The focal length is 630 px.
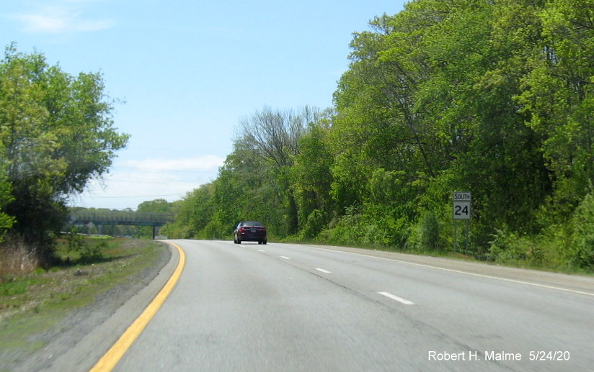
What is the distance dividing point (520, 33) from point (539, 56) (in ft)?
4.28

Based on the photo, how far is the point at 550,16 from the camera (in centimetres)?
2422

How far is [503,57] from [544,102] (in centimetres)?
472

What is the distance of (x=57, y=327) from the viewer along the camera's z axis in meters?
8.66

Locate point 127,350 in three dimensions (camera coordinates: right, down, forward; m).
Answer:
(-1.90, 1.85, 7.08)

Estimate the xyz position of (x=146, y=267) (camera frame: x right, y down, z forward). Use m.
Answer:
(-5.05, 2.73, 21.20)

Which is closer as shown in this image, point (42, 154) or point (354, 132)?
point (42, 154)

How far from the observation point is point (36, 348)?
23.7ft

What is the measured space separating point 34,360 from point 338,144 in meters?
39.6

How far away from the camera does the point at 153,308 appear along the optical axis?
421 inches

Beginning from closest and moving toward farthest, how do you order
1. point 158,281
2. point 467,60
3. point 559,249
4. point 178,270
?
point 158,281, point 178,270, point 559,249, point 467,60

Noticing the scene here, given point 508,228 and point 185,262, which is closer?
point 185,262

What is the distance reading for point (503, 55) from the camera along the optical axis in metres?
29.5

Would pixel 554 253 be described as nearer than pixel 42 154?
Yes

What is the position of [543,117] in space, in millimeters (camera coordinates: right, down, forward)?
(10608, -2951, 27219)

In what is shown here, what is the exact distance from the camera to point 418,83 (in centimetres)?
3950

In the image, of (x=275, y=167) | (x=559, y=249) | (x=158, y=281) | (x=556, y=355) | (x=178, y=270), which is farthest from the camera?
(x=275, y=167)

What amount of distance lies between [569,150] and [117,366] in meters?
23.3

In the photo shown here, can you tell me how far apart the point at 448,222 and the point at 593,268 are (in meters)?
13.0

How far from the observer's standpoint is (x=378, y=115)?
41719 mm

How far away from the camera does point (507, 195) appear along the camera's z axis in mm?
32125

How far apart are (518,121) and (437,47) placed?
18.3ft

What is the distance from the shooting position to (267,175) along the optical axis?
69.6m
